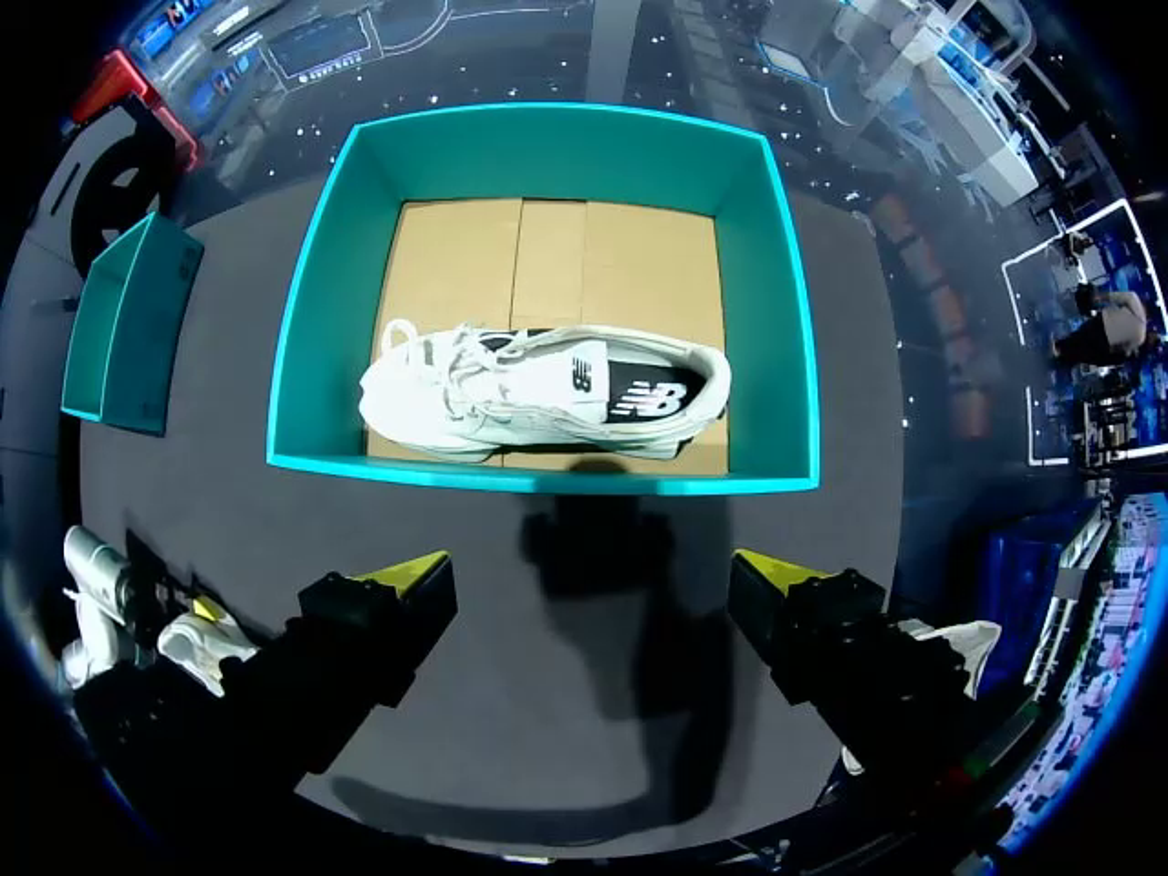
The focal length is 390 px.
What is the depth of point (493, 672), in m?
0.319
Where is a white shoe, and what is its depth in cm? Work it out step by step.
Position in the image: (539, 393)
Edge pixels: (543, 448), (546, 330)
Size in pixels = √((546 − 543)² + (448 − 330)²) = 118 px
Physical size ≈ 7.9 cm
Distance from the camera = focal length × physical size ÷ size in pixels = 390 × 7.9 ÷ 118 = 26.1 cm
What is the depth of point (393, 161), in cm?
28.0
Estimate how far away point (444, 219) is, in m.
0.356
